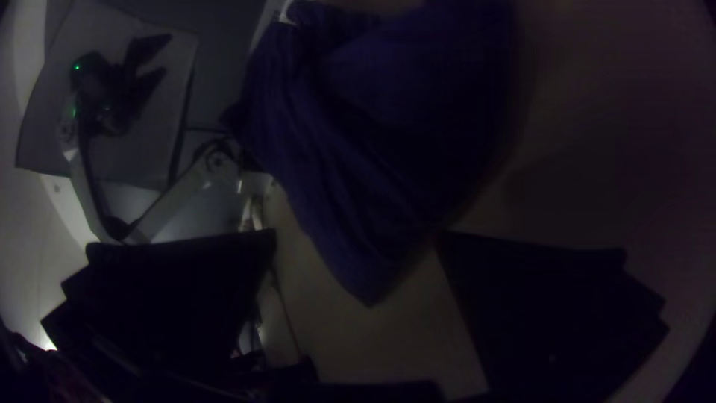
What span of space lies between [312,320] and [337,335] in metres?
0.066

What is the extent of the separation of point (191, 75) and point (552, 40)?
95.9 centimetres

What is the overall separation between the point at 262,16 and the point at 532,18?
96.1cm

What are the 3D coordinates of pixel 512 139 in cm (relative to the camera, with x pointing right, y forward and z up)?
(7.7, 11.0, 1.5)

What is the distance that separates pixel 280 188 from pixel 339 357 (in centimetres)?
26.5

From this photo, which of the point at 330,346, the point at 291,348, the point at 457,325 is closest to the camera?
the point at 457,325

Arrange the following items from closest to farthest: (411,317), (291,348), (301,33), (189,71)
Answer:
(411,317)
(301,33)
(291,348)
(189,71)

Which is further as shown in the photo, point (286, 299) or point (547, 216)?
point (286, 299)

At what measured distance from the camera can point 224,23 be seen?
0.840 metres

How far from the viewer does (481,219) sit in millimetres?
123

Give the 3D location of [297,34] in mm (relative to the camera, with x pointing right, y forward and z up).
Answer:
(-56, 209, 126)

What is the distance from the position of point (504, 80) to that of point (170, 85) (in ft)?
2.998

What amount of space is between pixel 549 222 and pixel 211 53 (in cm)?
120.6

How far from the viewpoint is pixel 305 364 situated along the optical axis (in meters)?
0.285

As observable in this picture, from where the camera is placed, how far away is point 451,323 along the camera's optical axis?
12.7cm

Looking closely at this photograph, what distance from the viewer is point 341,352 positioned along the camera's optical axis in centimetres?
22.4

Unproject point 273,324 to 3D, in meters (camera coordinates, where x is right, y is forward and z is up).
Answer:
(-0.175, 0.438, -0.315)

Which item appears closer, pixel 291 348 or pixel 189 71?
pixel 291 348

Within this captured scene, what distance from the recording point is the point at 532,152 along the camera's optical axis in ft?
0.332

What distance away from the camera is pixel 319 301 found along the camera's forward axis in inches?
10.51

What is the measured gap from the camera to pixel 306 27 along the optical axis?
211 millimetres

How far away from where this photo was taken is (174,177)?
0.668 metres

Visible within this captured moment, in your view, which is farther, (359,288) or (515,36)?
(359,288)
